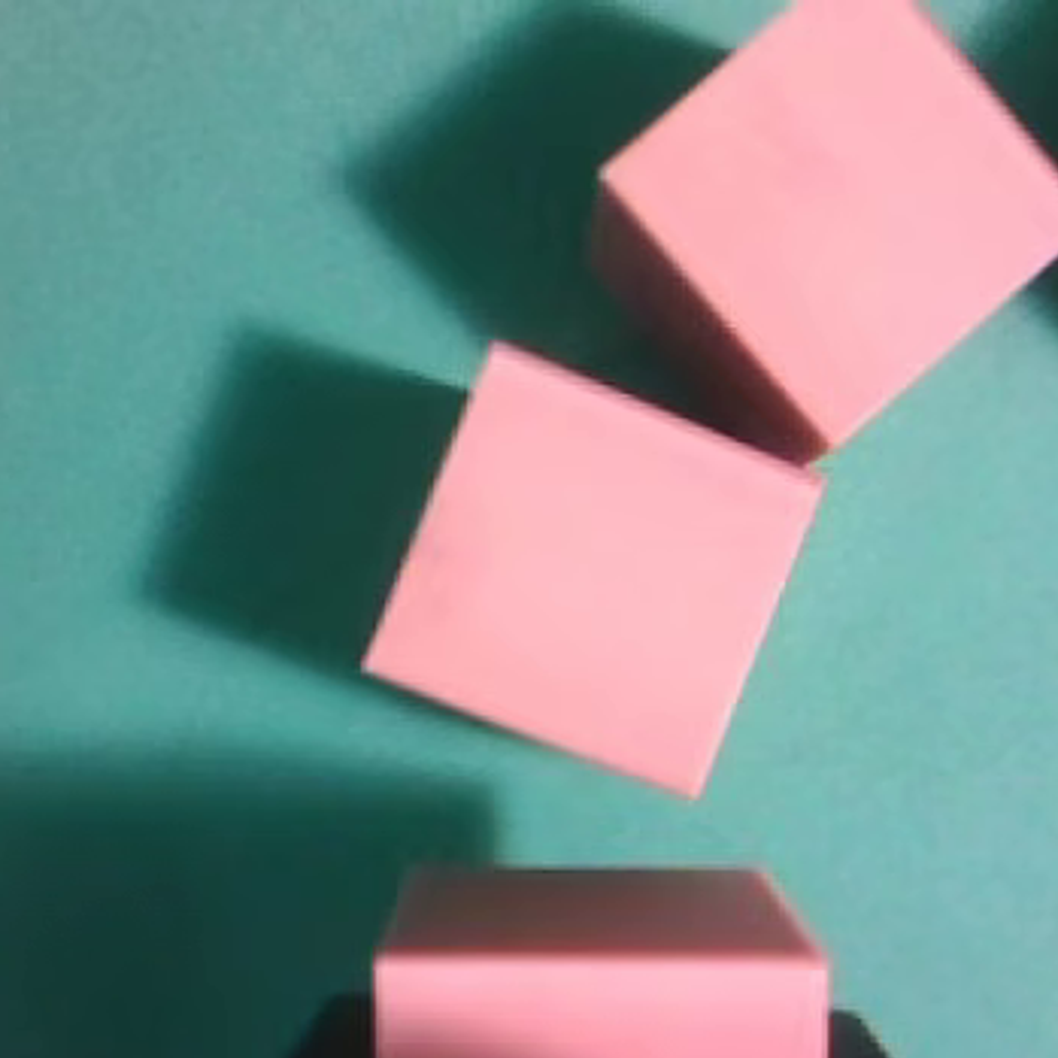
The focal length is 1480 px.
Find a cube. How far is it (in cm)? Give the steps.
Pixel: (838, 204)
Edge pixels: (673, 348), (981, 80)
Apparent span = √((981 − 673)² + (348 − 80)²) = 408 px
Actual span ≈ 3.5 cm
Distance = focal length × actual span ÷ apparent span = 1480 × 3.5 ÷ 408 = 12.7 cm
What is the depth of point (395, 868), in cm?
15.2
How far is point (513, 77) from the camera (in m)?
0.15
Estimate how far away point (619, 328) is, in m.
0.15
